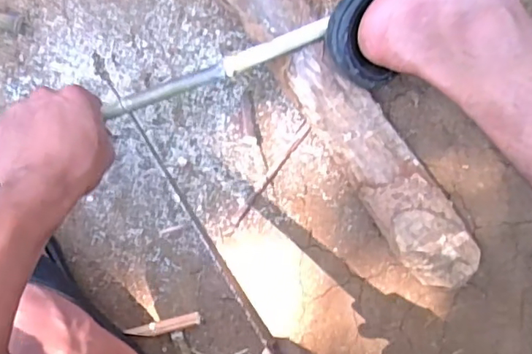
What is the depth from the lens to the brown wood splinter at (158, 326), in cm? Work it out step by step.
Opposite edges: (125, 333), (201, 315)
True size parallel to the image plane ≈ 7.6 cm
Apparent size = √((201 - 125)² + (333 - 315)²) = 78 px
Focal length ≈ 560 px
Depth = focal length × true size / apparent size = 560 × 7.6 / 78 = 54.6 cm
